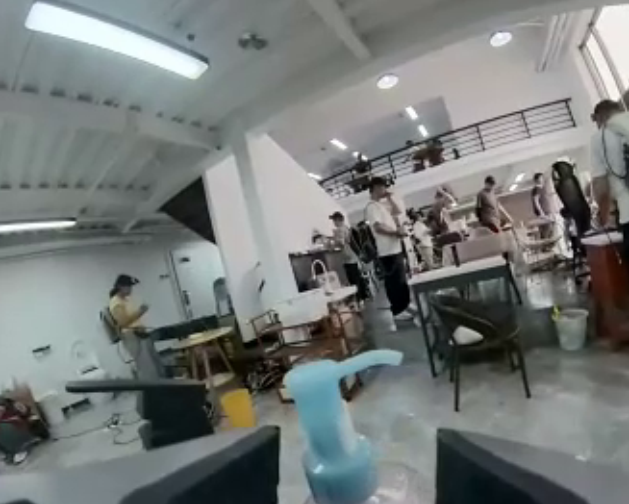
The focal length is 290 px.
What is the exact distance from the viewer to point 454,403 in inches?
56.63

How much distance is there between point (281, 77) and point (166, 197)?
2492 mm

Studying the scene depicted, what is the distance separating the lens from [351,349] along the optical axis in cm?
231.9

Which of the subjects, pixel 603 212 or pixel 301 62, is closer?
pixel 603 212

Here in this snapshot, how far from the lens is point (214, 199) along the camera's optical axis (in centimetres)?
383.9

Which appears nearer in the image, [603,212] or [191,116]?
[603,212]

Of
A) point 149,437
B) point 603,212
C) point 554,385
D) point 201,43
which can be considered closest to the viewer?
point 149,437

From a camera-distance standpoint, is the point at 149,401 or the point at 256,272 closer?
the point at 149,401

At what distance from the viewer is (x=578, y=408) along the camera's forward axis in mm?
974

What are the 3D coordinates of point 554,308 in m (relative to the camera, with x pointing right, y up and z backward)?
(1.772, -0.379, -1.691)

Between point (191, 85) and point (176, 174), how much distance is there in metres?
1.521

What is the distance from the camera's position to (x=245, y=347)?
369.8 centimetres

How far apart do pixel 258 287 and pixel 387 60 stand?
10.002 ft

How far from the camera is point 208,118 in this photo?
3111 millimetres

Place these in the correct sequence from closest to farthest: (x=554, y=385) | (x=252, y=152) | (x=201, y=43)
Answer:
(x=554, y=385) < (x=201, y=43) < (x=252, y=152)

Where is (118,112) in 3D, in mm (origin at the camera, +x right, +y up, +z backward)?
(-1852, 1338, -2430)

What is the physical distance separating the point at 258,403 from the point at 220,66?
3.008m

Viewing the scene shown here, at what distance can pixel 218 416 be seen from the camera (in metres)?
2.293

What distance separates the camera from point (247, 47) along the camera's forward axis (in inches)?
69.40

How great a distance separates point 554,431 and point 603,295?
1104 mm

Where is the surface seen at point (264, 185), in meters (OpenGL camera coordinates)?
(-0.539, 0.714, -3.127)

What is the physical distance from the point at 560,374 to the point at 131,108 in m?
4.105

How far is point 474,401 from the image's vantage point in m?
1.444
